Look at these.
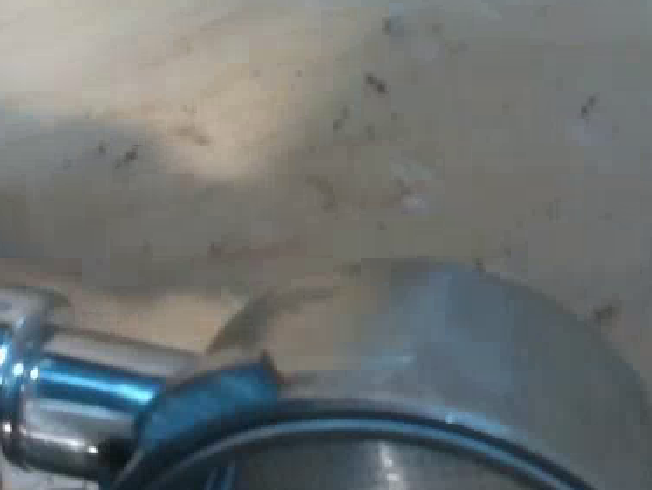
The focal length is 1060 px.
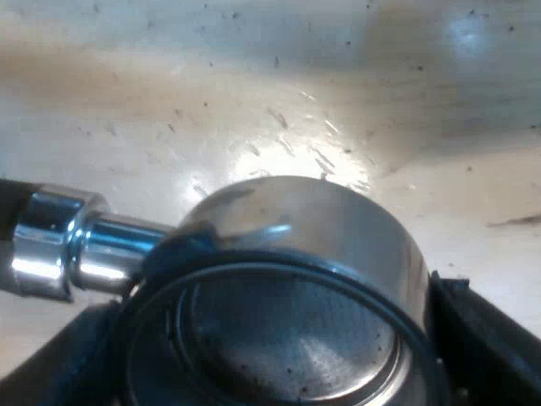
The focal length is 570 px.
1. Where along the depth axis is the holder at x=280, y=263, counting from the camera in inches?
3.7
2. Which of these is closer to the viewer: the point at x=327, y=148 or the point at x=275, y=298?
point at x=275, y=298
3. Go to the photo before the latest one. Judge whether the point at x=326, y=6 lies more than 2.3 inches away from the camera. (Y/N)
Y
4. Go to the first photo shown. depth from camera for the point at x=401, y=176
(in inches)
5.4
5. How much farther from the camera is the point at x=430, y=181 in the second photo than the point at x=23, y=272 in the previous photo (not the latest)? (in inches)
1.6
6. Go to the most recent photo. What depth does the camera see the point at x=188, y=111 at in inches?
8.7
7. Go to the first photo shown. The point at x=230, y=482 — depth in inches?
4.7
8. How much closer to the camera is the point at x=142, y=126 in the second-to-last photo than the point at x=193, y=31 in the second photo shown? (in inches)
2.5
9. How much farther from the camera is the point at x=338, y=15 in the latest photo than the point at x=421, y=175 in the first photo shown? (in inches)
2.3
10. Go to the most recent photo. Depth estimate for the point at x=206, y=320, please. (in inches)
4.8
